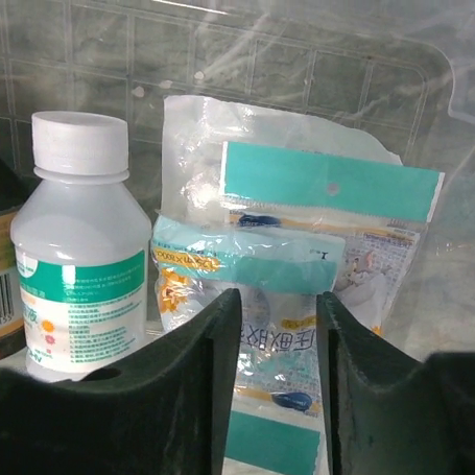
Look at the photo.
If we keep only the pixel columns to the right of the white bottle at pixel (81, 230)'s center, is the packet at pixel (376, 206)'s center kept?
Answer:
Yes
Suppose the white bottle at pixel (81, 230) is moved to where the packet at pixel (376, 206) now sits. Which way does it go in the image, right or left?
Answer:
Right
